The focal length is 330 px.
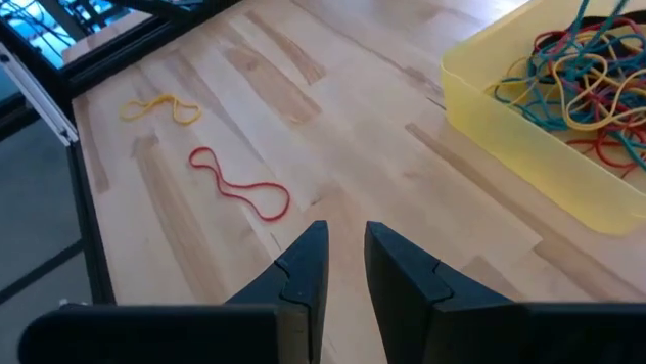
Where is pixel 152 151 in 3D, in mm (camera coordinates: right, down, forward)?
(-207, -37, 401)

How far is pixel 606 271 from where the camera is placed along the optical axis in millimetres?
225

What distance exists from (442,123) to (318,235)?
0.888 feet

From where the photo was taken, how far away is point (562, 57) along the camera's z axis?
28.9 cm

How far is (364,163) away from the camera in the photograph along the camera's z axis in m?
0.32

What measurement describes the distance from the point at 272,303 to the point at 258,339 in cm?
2.5

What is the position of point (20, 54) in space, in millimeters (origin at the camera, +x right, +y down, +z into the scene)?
(-410, -173, 444)

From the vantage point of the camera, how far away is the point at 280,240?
0.30 metres

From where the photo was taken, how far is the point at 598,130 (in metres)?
0.27

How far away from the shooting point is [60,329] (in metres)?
0.03

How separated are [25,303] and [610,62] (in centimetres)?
191.3

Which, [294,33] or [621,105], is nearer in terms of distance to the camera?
[621,105]

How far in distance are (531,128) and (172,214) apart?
1.066 ft

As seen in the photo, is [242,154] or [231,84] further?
[231,84]

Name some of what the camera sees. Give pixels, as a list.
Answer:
- yellow band (164, 99)
- red band (237, 189)

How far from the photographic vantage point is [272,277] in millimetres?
68

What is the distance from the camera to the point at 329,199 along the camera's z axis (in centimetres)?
30.7

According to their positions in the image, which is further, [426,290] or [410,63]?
[410,63]
